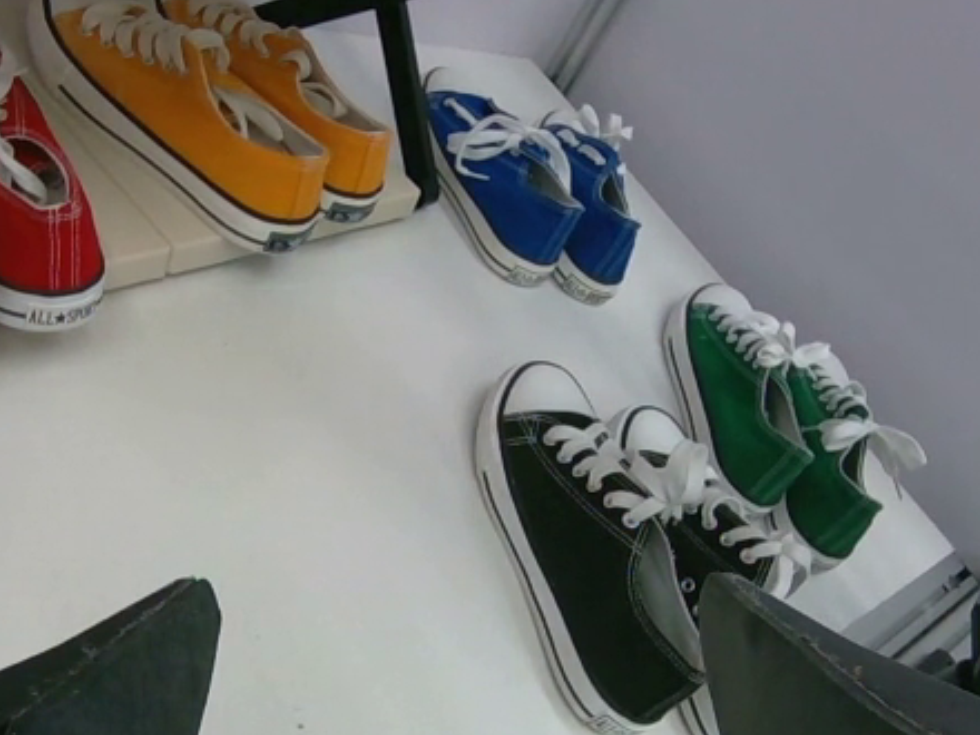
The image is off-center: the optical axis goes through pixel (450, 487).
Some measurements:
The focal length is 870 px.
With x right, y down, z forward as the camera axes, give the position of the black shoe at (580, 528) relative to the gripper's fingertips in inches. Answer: [2.9, 0.2, 13.9]
